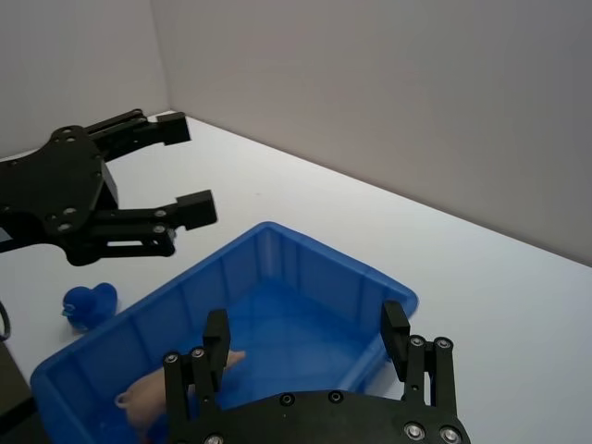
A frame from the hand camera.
the pig @ x=149, y=403 further from lens than point x=224, y=284
Answer:
No
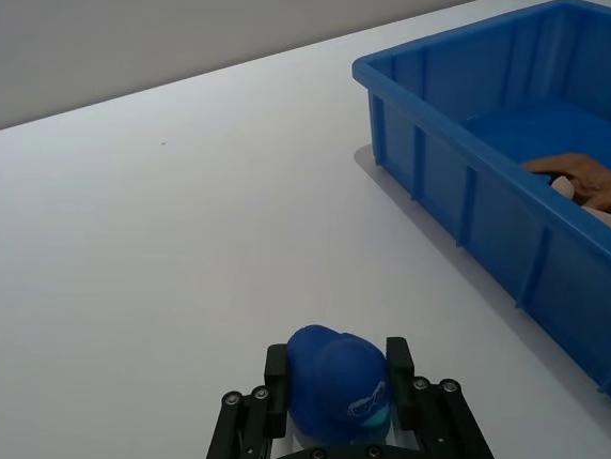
point x=121, y=181 further from lens than the box @ x=484, y=158
Answer:
Yes
